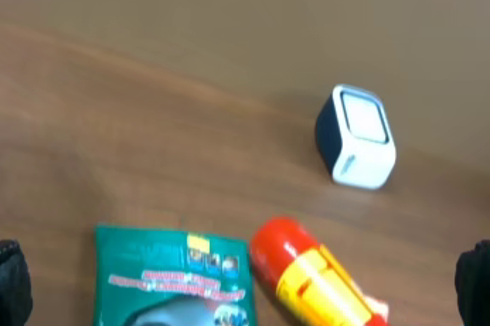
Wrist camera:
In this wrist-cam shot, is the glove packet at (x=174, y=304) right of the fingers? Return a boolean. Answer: false
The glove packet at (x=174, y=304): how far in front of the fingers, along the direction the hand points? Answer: roughly 7.0in
